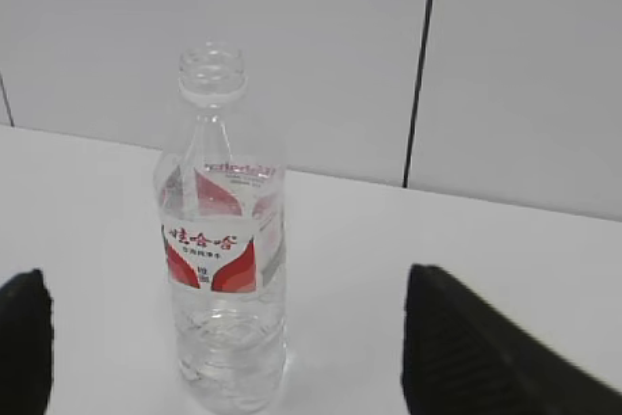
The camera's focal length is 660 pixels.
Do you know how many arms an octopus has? Eight arms.
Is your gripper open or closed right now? My gripper is open, with its two fingers spread apart.
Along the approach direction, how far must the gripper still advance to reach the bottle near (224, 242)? ~6.8 inches
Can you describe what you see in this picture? A clear plastic bottle with a red and white label and no cap stands on a white surface in front of pale panels, with two dark gripper fingers at the lower edges.
